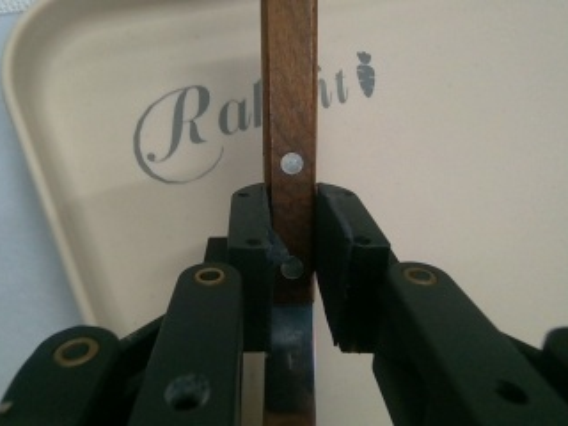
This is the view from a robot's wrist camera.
In camera coordinates, the knife located at (x=290, y=134) has a depth of 9.6 cm.
Between point (x=419, y=407) and point (x=345, y=178), the nearer to the camera turns out to be point (x=419, y=407).
Seen from the camera, of point (x=471, y=155) and point (x=347, y=396) the further one is point (x=471, y=155).
Of the two, point (x=118, y=34) and point (x=343, y=311), the farther is point (x=118, y=34).
